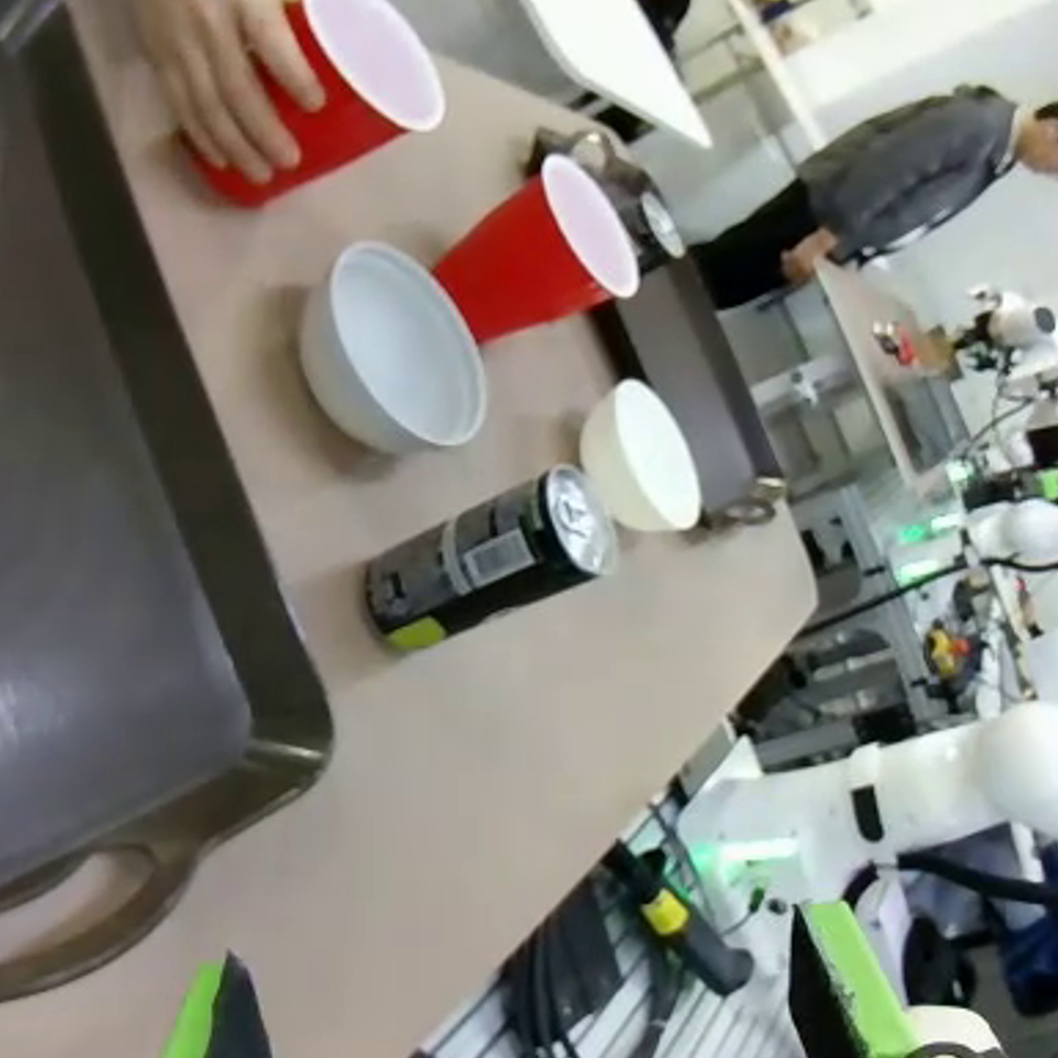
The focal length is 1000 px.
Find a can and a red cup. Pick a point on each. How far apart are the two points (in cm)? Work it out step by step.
Can: pixel (542, 537), depth ≈ 41.2 cm
Red cup: pixel (548, 256), depth ≈ 55.1 cm
Gap in the image plane ≈ 16.7 cm
Depth gap = 55.1 - 41.2 = 13.9 cm
Straight-line distance = √(gap in the image plane² + depth gap²) = √(16.7² + 13.9²) = 21.7 cm
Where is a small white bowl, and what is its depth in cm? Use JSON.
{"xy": [638, 463], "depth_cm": 69.2}
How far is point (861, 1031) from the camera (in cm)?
9.0
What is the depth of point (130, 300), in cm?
40.1
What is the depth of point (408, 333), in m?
0.54
